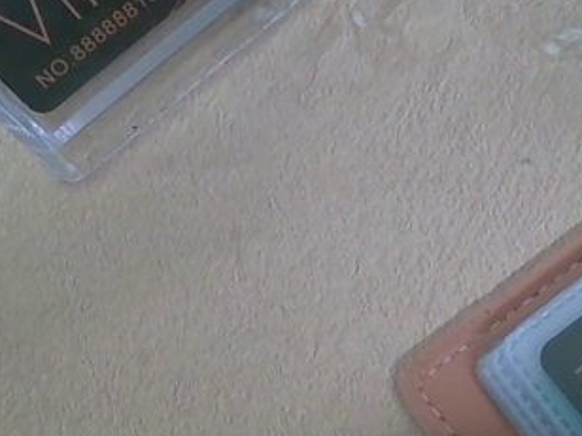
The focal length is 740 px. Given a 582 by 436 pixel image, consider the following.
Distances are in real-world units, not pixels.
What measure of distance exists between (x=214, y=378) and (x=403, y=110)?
5.5 centimetres

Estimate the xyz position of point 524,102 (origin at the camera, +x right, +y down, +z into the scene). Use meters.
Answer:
(0.039, -0.019, 0.122)

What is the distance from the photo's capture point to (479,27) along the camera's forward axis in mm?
126

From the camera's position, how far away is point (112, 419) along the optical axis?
0.12 metres

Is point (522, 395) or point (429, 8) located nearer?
point (522, 395)

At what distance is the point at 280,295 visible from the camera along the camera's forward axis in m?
0.12

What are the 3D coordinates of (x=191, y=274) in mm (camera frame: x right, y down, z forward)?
(-17, 10, 125)

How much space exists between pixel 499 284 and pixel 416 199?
0.02 meters

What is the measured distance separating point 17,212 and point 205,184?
3.5 cm

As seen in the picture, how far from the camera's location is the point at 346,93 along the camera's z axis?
12.8cm

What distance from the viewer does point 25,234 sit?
0.434 feet

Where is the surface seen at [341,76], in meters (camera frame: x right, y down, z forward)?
(0.009, -0.025, 0.129)

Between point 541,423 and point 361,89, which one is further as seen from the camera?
point 361,89

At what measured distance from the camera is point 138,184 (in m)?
0.13

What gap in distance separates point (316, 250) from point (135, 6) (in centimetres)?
5.0

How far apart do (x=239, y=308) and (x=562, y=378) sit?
51mm

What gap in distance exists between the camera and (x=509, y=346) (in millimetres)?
105

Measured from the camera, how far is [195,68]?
13.3 centimetres

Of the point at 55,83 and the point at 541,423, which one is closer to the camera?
the point at 541,423

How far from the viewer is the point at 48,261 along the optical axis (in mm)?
130
